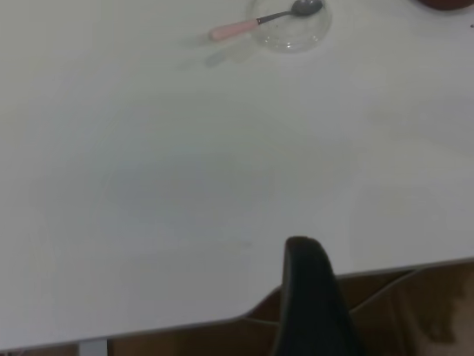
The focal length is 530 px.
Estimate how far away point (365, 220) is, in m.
0.483
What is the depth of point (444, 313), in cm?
117.4
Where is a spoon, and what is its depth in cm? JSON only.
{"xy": [309, 5], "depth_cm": 58.5}
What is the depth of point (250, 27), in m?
0.574
